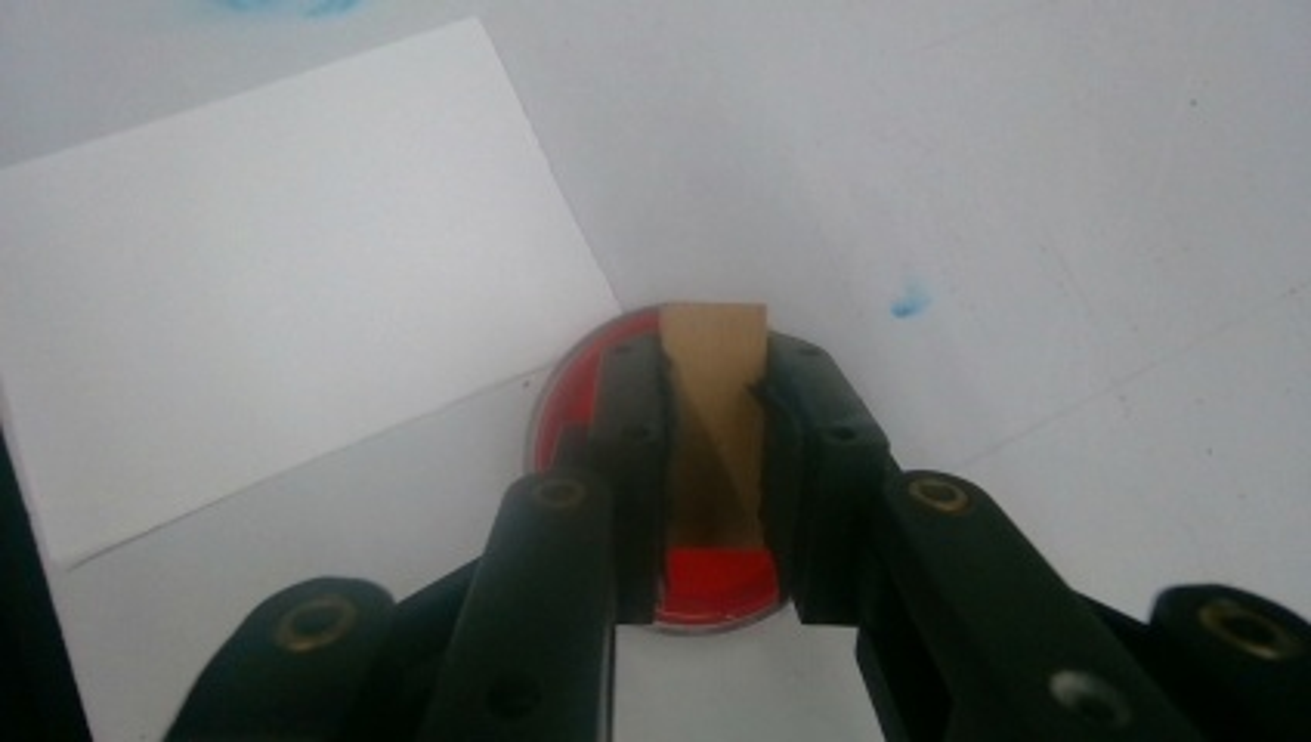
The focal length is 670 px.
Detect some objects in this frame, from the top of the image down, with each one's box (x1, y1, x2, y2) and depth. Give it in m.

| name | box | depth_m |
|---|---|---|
| white paper sheet | [0, 22, 615, 563] | 0.170 |
| red round dish | [529, 309, 779, 631] | 0.154 |

